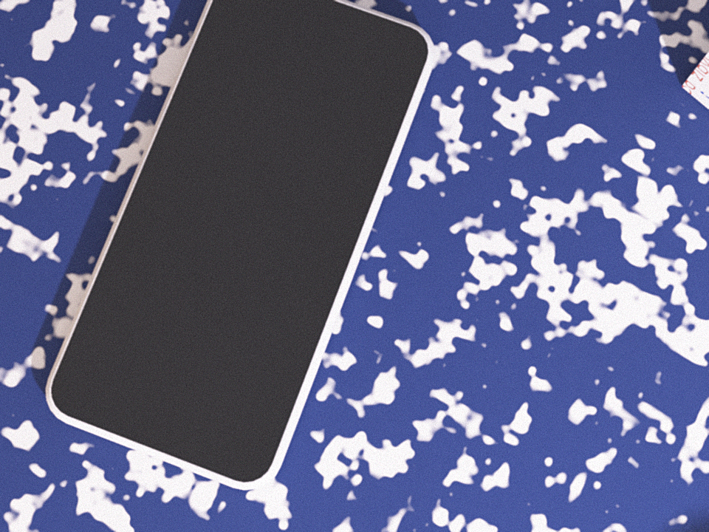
Q1. What's the camera depth reading for the phone at (241, 234)?
A1. 36.3 centimeters.

Q2. How far does the camera sit from the spot at pixel (260, 203)?
A2. 36.5 centimeters.

Q3. Tell me the distance between the camera and the spot at pixel (108, 371).
A3. 35.6 centimeters.

Q4. Along the viewing direction, how far away is the spot at pixel (271, 105)?
A4. 37.1 centimeters.

Q5. What's the range from the camera to the spot at pixel (421, 221)?
A5. 37.2 centimeters.

Q6. In three-dimensional space, how far apart are the phone at (241, 234) and the spot at pixel (260, 203)?
A6. 1.1 centimeters.

Q7. Find the real distance, not the image one, between the spot at pixel (108, 371) and the spot at pixel (271, 105).
A7. 9.7 centimeters.

